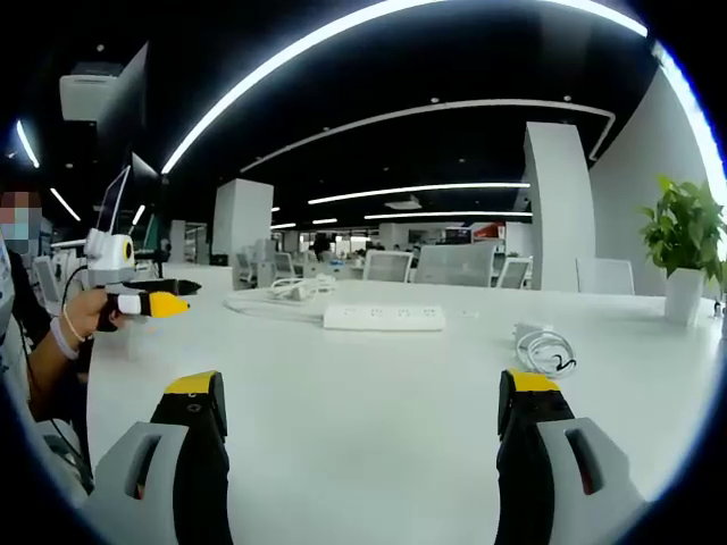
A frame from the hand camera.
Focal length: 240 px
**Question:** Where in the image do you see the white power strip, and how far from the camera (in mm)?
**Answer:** (383, 317), 396 mm

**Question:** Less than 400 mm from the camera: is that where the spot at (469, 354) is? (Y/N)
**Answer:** Y

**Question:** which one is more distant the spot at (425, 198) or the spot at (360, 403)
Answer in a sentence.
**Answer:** The spot at (425, 198) sits farther back.

